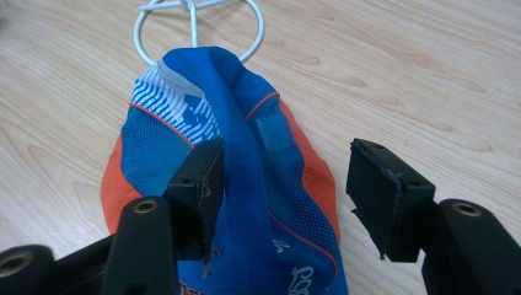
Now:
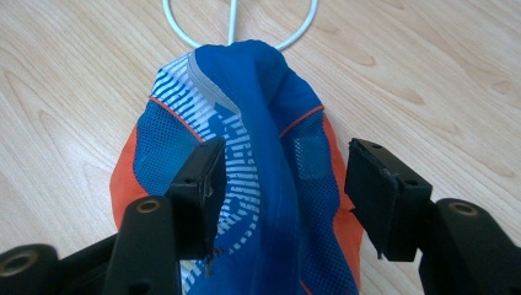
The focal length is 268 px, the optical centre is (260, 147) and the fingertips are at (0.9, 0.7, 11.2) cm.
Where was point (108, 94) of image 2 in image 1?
[93, 121]
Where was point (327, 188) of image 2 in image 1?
[291, 155]
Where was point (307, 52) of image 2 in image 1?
[262, 62]
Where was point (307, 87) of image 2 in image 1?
[262, 80]
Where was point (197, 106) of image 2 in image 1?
[171, 105]
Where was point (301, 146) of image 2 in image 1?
[263, 124]
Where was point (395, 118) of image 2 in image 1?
[345, 100]
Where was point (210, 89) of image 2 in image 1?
[178, 81]
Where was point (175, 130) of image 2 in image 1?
[155, 128]
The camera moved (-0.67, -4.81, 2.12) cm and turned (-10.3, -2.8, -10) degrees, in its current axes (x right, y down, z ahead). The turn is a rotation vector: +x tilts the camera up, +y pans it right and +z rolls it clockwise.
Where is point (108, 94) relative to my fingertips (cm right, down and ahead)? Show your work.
Same point in image 1: (93, 121)
Lens distortion: small
With the camera's turn undone = (93, 121) rotated by (10.3, 2.8, 10) degrees = (115, 44)
Disparity in y = 44 - 94 = -50 px
Pixels from centre = 44 - 147 = -103 px
Depth = (focal length · move down - pixels from centre · move ahead) / disparity = (268 · (-4.81) - (-103) · 2.12) / (-50) = (-1289.08 - (-218.36)) / (-50) = -1070.72 / (-50) = 21.4 cm
Right of the camera = (x - centre x) · depth / focal length = (108 - 260) · 21.4 / 268 = -12.1 cm
Down from the camera = (y - centre y) · depth / focal length = (94 - 147) · 21.4 / 268 = -4.2 cm
From the fingertips = (right, down, depth) - fingertips = (-12.1, -4.2, 21.4) - (0.9, 0.7, 11.2) = (-13.0, -4.9, 10.2) cm
Would the fingertips close on that exact spot? no
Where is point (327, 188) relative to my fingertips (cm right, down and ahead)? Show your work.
Same point in image 1: (291, 155)
Lens distortion: small
With the camera's turn undone = (291, 155) rotated by (10.3, 2.8, 10) degrees = (307, 113)
Disparity in y = 113 - 188 = -75 px
Pixels from centre = 113 - 147 = -34 px
Depth = (focal length · move down - pixels from centre · move ahead) / disparity = (268 · (-4.81) - (-34) · 2.12) / (-75) = (-1289.08 - (-72.08)) / (-75) = -1217 / (-75) = 16.2 cm
Right of the camera = (x - centre x) · depth / focal length = (327 - 260) · 16.2 / 268 = 4.0 cm
Down from the camera = (y - centre y) · depth / focal length = (188 - 147) · 16.2 / 268 = 2.5 cm
From the fingertips = (right, down, depth) - fingertips = (4.0, 2.5, 16.2) - (0.9, 0.7, 11.2) = (3.1, 1.8, 5.0) cm
Would the fingertips close on that exact spot? no
